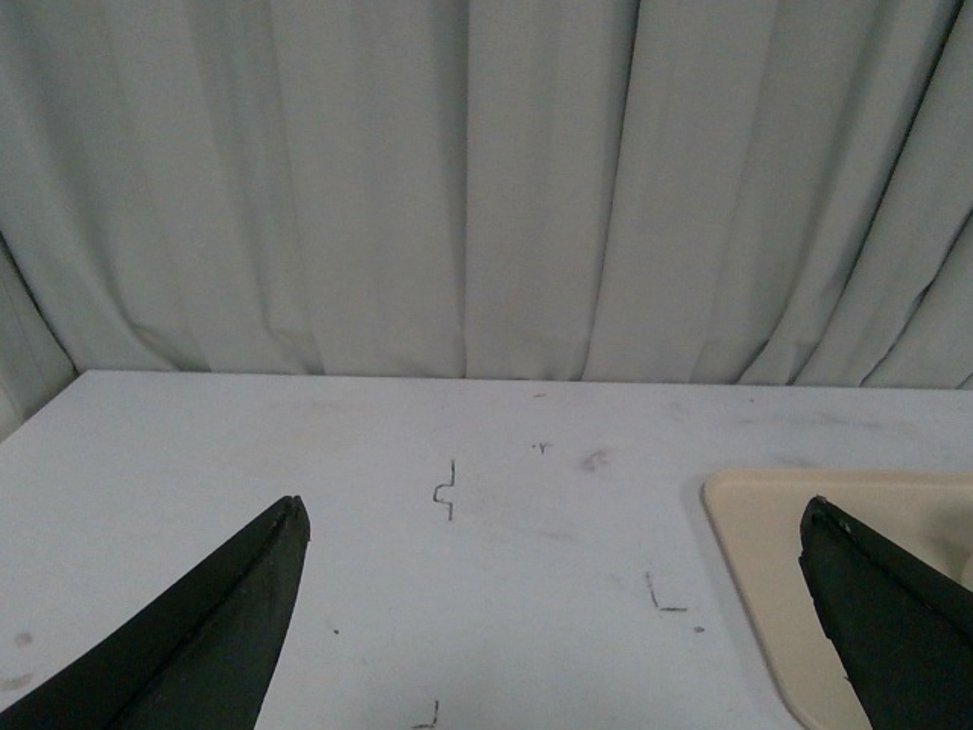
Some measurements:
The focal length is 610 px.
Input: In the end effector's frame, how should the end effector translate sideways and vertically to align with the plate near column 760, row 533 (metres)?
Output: Go 0.190 m to the right and 0.249 m down.
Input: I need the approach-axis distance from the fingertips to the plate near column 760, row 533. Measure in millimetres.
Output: Close to 243 mm.
